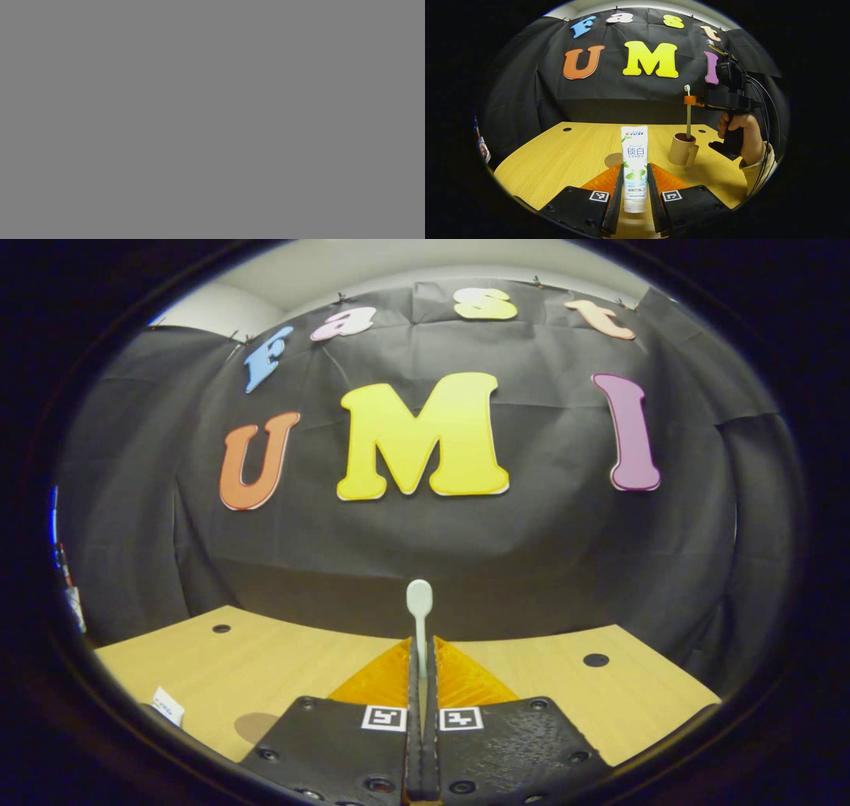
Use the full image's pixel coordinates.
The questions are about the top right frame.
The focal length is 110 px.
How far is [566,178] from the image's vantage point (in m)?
0.202

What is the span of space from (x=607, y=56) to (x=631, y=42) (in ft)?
0.618

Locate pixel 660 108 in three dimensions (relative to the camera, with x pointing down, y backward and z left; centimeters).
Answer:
(-9.5, -65.3, -15.7)

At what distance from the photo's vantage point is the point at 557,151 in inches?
12.50

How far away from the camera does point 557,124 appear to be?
637 mm

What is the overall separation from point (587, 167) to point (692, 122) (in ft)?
2.383

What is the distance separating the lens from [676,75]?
1.936ft

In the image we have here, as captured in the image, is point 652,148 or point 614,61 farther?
point 614,61

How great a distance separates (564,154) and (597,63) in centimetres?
59.7

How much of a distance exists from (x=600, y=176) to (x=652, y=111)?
0.592m

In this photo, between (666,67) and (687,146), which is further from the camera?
(666,67)

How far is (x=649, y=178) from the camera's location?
0.103m

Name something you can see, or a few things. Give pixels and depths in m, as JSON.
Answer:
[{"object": "coaster", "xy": [613, 160], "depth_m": 0.322}, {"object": "tube", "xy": [634, 166], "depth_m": 0.119}, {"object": "desk", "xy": [557, 156], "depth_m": 0.290}, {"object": "cup", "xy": [682, 148], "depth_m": 0.281}]

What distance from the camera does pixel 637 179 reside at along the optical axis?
0.110 m

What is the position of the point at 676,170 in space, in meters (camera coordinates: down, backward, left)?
(0.173, -0.280, -0.124)

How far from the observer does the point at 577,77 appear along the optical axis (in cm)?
54.4

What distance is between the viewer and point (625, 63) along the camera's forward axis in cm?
56.3

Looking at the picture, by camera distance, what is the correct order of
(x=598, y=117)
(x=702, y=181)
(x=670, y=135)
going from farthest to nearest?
(x=598, y=117) > (x=670, y=135) > (x=702, y=181)
